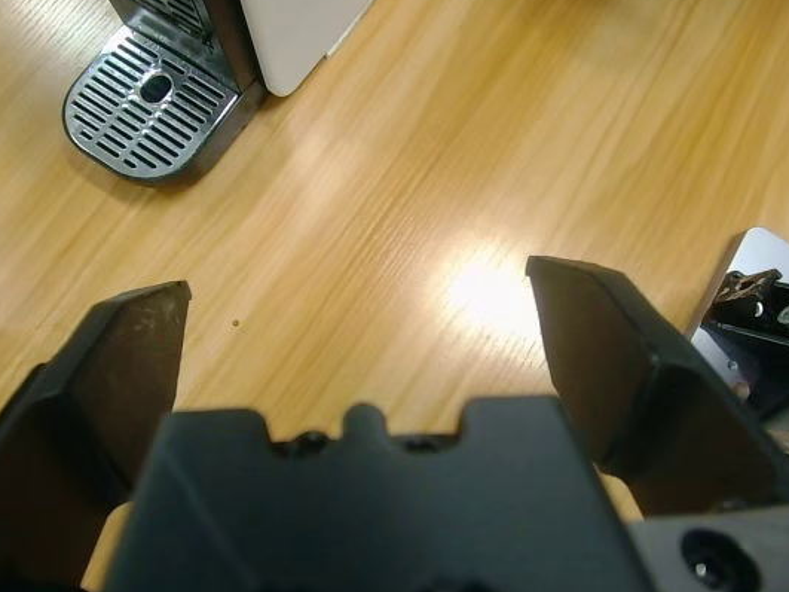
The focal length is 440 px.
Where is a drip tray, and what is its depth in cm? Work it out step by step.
Pixel: (143, 112)
Opposite edges: (77, 80), (226, 147)
Apparent span = √((226 - 77)² + (147 - 80)²) = 163 px
True span ≈ 9.0 cm
Distance = focal length · true span / apparent span = 440 · 9.0 / 163 = 24.3 cm
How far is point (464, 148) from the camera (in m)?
0.268
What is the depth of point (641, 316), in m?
0.081
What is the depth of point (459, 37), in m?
0.281
